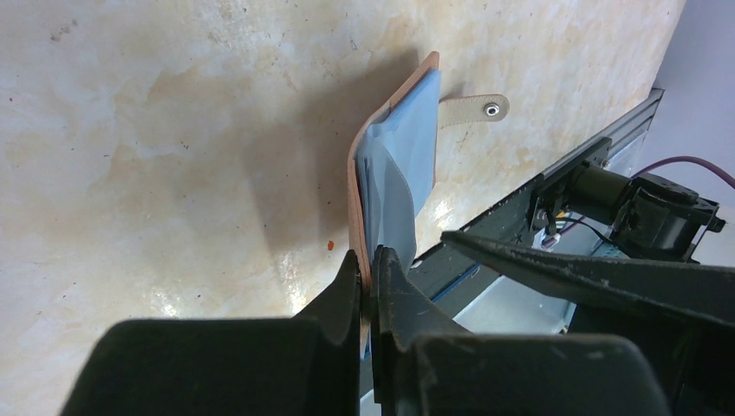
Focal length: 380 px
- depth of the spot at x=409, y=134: 7.4 in
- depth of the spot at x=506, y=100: 10.8 in
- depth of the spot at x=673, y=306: 4.4 in
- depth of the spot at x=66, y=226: 5.3 in
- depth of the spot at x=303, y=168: 7.7 in
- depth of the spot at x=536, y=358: 1.3 in
